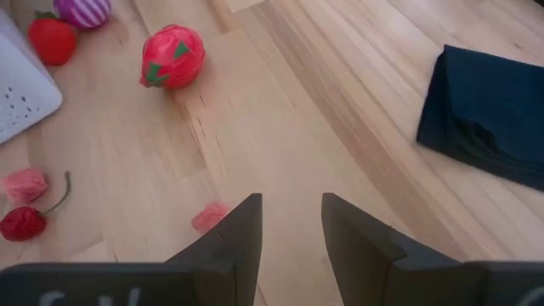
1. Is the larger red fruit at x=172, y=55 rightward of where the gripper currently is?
nope
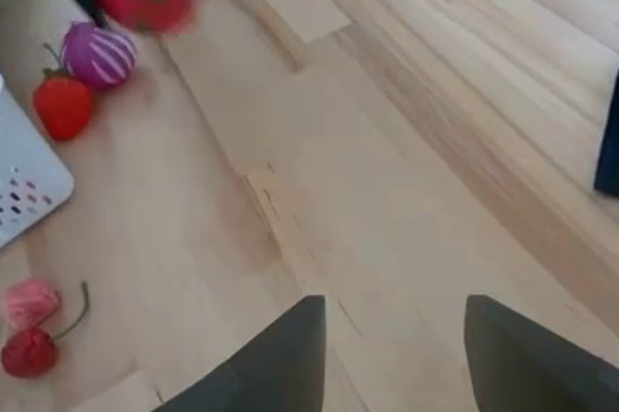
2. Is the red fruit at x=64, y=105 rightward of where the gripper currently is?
nope
